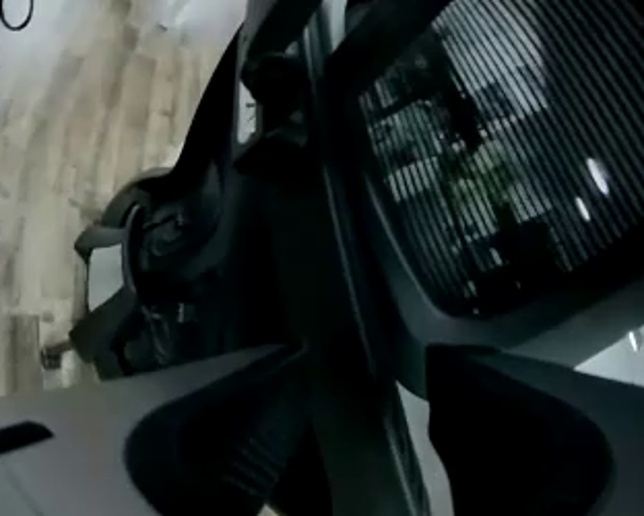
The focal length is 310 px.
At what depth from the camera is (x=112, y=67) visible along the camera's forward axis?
1063 millimetres

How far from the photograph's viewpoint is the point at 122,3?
1116 millimetres

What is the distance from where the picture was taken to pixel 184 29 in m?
1.390

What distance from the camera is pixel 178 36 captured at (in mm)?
1358

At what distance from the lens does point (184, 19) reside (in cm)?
140.6

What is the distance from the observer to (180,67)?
1.335 meters
